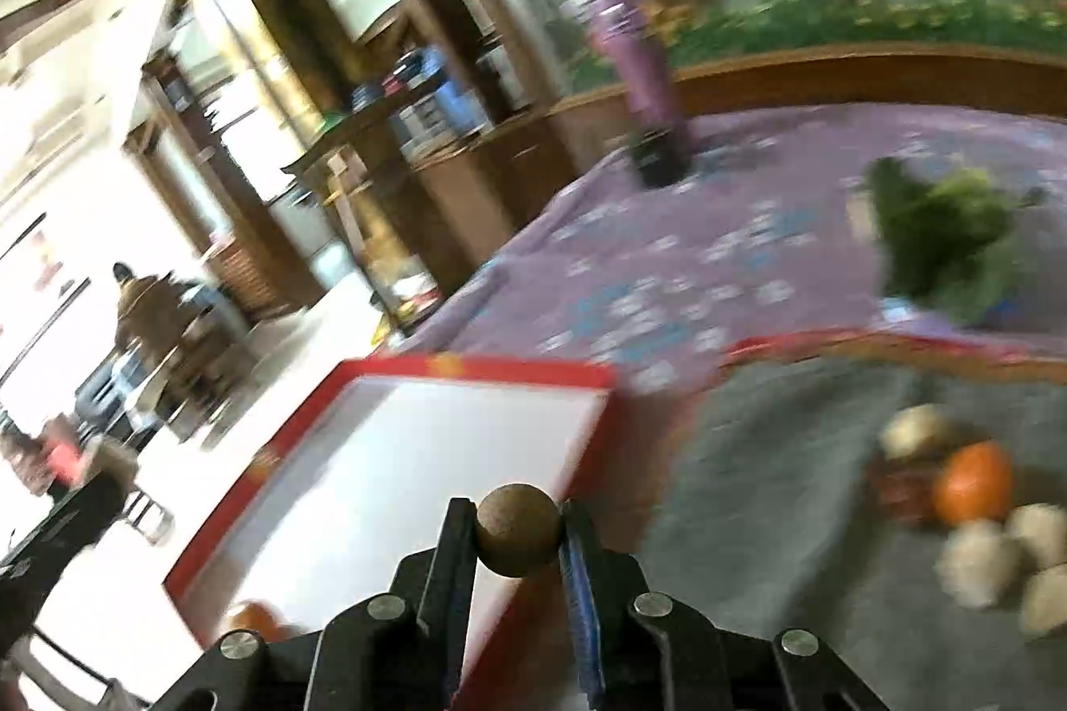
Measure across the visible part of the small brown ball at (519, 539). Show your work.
Physical span ≈ 2.3 cm
Endpoints: (519, 483), (519, 578)
Apparent span = 578 - 483 = 95 px
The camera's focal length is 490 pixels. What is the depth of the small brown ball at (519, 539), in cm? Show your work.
Depth = focal length * physical span / apparent span = 490 * 2.3 / 95 = 11.9 cm
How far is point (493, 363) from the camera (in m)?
0.33
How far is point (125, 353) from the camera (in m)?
2.65
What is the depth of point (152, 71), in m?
2.37
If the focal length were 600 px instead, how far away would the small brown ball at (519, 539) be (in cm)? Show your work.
Depth = focal length * physical span / apparent span = 600 * 2.3 / 95 = 14.5 cm
